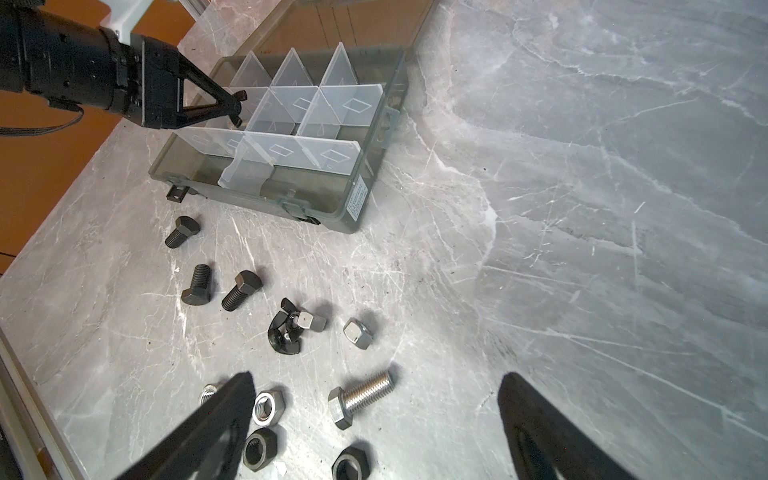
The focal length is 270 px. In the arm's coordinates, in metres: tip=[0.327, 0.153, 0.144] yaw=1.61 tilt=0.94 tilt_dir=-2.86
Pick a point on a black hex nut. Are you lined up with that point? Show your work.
Black hex nut: at (353, 461)
Spot straight below the gripper: (426, 375)
Error right in the picture ≈ -0.054 m
Error up in the picture ≈ -0.051 m
Picture right, in the arm's axes = (cos(yaw), sin(yaw)) = (cos(1.61), sin(1.61)) = (-0.039, 0.999)
Picture up, in the arm's axes = (-sin(yaw), cos(yaw)) = (-0.999, -0.039)
Move = error right · picture right + error up · picture up = -0.054 · (-0.039, 0.999) + (-0.051) · (-0.999, -0.039) = (0.053, -0.052) m
Target = tip + move = (0.327, 0.153) + (0.053, -0.052) = (0.380, 0.101) m
Length of the move = √(0.053² + (-0.052)²) = 0.074 m
Lined up (within 0.02 m)? 0.074 ≥ 0.02, so no
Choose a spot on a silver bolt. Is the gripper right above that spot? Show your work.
Silver bolt: at (345, 402)
Spot straight below the gripper: (426, 375)
Error right in the picture ≈ -0.060 m
Error up in the picture ≈ -0.017 m
Picture right, in the arm's axes = (cos(yaw), sin(yaw)) = (cos(1.61), sin(1.61)) = (-0.039, 0.999)
Picture up, in the arm's axes = (-sin(yaw), cos(yaw)) = (-0.999, -0.039)
Move = error right · picture right + error up · picture up = -0.060 · (-0.039, 0.999) + (-0.017) · (-0.999, -0.039) = (0.019, -0.059) m
Target = tip + move = (0.327, 0.153) + (0.019, -0.059) = (0.346, 0.094) m
Length of the move = √(0.019² + (-0.059)²) = 0.062 m
Lined up (within 0.02 m)? 0.062 ≥ 0.02, so no
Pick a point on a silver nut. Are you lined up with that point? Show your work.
Silver nut: at (356, 331)
Spot straight below the gripper: (426, 375)
Error right in the picture ≈ -0.050 m
Error up in the picture ≈ 0.030 m
Picture right, in the arm's axes = (cos(yaw), sin(yaw)) = (cos(1.61), sin(1.61)) = (-0.039, 0.999)
Picture up, in the arm's axes = (-sin(yaw), cos(yaw)) = (-0.999, -0.039)
Move = error right · picture right + error up · picture up = -0.050 · (-0.039, 0.999) + 0.030 · (-0.999, -0.039) = (-0.028, -0.051) m
Target = tip + move = (0.327, 0.153) + (-0.028, -0.051) = (0.299, 0.102) m
Length of the move = √((-0.028)² + (-0.051)²) = 0.058 m
Lined up (within 0.02 m)? 0.058 ≥ 0.02, so no
